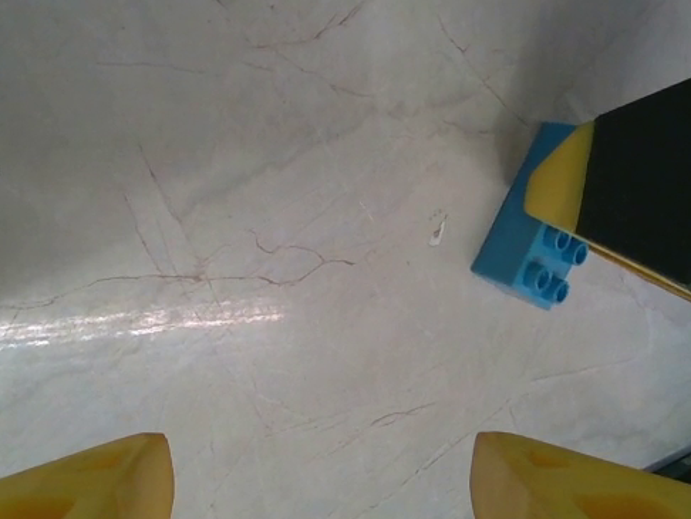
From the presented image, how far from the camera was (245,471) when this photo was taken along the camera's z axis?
0.174 m

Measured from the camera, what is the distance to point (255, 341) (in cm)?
16.1

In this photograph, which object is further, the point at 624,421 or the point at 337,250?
the point at 624,421

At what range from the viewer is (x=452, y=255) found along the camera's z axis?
204 mm

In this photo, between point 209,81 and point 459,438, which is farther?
point 459,438

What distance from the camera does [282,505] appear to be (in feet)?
0.620

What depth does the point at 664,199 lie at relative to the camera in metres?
0.152

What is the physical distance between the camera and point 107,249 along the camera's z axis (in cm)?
12.7

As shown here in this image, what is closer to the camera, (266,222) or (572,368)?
(266,222)

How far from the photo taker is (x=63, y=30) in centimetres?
10.8

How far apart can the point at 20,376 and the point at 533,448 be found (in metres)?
0.109

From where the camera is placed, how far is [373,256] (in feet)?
0.591

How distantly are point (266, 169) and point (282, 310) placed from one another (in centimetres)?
4.2

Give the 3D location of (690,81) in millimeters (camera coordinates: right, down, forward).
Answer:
(93, -48, 154)

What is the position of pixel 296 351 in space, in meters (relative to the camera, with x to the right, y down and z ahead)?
(-0.015, 0.028, 0.172)

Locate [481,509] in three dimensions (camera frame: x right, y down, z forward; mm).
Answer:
(22, 40, 90)

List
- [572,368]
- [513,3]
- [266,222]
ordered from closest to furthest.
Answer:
[266,222] → [513,3] → [572,368]

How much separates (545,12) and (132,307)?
168mm

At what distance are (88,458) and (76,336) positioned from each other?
0.058 m

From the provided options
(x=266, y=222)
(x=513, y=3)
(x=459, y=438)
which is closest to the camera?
(x=266, y=222)

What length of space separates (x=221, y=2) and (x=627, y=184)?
11.9cm

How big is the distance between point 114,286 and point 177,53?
5.6 centimetres

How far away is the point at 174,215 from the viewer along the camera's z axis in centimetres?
13.5
